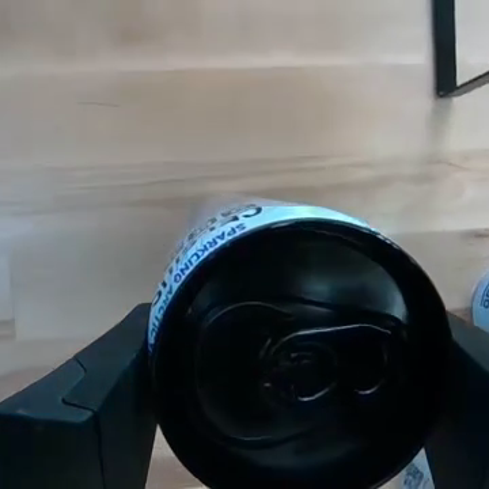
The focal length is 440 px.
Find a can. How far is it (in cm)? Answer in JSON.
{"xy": [299, 338], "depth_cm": 7.7}
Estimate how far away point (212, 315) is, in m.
0.076
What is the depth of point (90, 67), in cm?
21.1
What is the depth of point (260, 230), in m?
0.075
